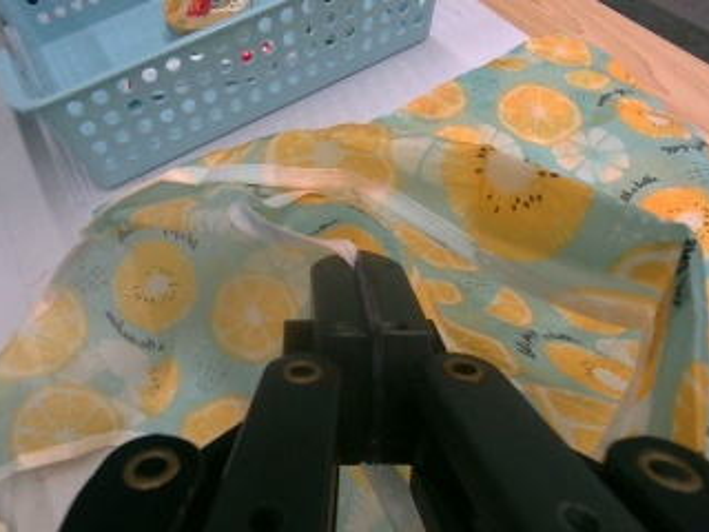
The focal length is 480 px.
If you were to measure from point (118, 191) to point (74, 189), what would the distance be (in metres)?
0.033

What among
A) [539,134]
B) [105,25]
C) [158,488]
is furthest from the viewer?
[105,25]

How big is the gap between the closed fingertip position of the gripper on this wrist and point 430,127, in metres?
0.231

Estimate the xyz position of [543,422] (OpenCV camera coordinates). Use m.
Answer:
(0.024, 0.020, 0.064)

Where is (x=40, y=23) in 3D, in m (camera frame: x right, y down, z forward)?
(-0.263, -0.204, 0.379)

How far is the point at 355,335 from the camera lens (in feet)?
0.269

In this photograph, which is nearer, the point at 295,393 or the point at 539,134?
the point at 295,393

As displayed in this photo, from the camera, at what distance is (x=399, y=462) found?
8.2cm

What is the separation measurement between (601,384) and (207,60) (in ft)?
0.882

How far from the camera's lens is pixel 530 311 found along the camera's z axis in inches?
9.78

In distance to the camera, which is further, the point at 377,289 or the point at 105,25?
the point at 105,25

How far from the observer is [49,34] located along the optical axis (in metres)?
0.386

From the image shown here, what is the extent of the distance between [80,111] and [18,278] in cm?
11.0

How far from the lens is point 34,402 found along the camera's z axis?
214mm

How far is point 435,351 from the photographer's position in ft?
0.274

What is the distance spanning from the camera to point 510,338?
0.243 meters

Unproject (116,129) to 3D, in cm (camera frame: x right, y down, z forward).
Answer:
(-14.2, -8.1, 27.5)

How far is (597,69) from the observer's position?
349 mm

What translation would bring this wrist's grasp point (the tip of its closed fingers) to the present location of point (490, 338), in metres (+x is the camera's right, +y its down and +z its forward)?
(0.068, 0.029, 0.129)

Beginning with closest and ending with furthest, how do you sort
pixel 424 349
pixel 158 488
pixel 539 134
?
pixel 158 488, pixel 424 349, pixel 539 134

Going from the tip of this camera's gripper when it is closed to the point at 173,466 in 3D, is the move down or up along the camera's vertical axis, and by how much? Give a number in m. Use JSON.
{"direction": "down", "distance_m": 0.018}

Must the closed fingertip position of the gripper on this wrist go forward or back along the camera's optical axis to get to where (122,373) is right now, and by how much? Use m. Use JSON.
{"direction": "forward", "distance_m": 0.114}

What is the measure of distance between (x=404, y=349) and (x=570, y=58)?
0.346 m

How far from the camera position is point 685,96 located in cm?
36.5

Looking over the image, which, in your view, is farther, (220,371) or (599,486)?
(220,371)

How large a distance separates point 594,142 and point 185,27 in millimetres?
298

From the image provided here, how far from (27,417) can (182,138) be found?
0.615 feet
